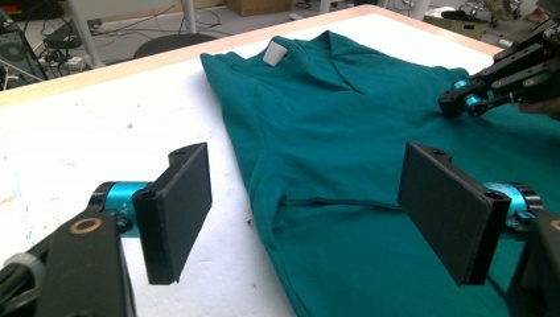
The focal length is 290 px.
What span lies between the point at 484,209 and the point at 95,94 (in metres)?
0.347

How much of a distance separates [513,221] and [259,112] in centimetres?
22.5

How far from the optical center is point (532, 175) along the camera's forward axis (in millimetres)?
255

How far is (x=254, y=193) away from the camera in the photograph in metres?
0.204

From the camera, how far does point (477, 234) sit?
0.072 meters

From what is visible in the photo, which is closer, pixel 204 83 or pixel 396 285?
pixel 396 285

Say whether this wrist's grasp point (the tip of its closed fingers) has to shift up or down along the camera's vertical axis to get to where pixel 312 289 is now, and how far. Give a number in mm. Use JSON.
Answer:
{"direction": "down", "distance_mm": 70}

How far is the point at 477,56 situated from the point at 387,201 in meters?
0.386

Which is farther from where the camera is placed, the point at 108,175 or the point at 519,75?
the point at 519,75

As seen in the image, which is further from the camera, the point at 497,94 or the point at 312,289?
the point at 497,94

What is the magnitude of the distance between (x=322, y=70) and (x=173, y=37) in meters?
0.777

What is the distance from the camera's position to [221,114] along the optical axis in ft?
0.956

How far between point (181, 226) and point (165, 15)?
2.617 meters

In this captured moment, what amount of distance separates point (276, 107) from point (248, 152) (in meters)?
0.069

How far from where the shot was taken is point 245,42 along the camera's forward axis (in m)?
0.444

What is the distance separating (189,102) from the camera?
0.302m

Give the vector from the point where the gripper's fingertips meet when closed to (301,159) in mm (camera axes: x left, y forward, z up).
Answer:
(-8, 127, 7)

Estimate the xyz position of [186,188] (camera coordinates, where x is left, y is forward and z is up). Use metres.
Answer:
(0.028, 0.086, -0.009)

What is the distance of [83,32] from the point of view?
1403 millimetres

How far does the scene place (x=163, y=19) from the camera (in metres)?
2.203

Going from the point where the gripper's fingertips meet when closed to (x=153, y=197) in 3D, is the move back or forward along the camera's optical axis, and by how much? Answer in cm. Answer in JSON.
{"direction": "back", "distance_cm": 4.2}

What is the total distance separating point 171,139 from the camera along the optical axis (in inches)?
10.20

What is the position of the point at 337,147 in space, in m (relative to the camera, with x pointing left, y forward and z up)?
(-0.052, 0.259, 0.010)

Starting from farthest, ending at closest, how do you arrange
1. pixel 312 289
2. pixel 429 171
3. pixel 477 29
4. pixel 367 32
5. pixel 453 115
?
pixel 477 29, pixel 367 32, pixel 453 115, pixel 312 289, pixel 429 171

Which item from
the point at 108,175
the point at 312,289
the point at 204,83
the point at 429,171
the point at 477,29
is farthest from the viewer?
the point at 477,29

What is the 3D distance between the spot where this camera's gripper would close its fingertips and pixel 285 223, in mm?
91

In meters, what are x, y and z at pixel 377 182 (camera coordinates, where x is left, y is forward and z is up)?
(-0.078, 0.231, -0.020)
